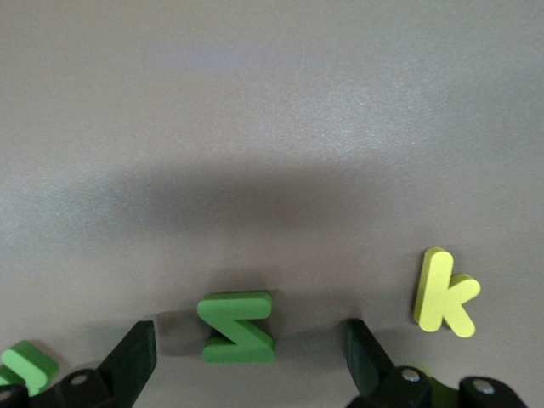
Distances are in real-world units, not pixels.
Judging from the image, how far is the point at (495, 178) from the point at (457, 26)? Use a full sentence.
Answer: The distance from the point at (495, 178) to the point at (457, 26) is 6.0 centimetres.
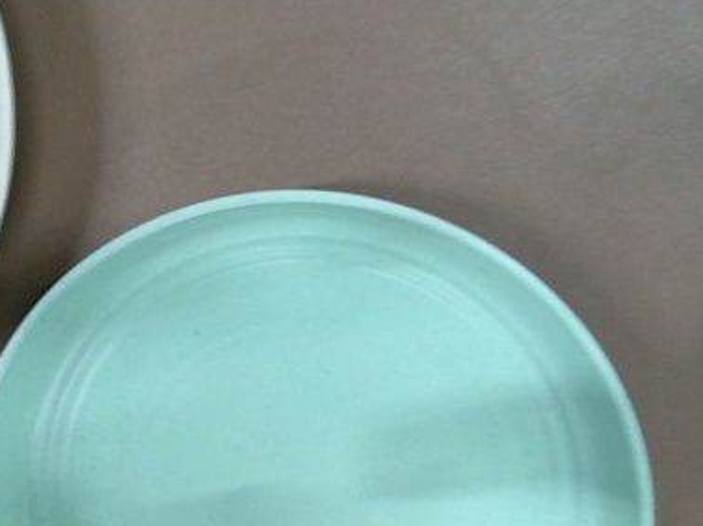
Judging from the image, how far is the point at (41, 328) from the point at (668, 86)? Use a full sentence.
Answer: The distance from the point at (41, 328) to the point at (668, 86) is 18.9 centimetres.
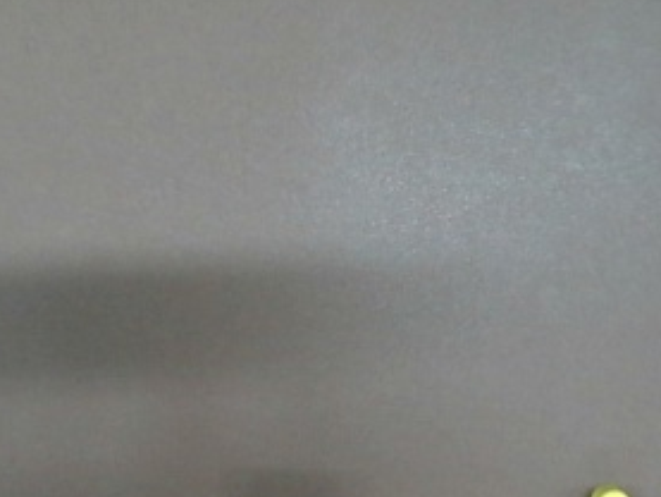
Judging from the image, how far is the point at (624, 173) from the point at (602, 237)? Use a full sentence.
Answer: The distance from the point at (624, 173) to the point at (602, 237) is 1.8 centimetres.
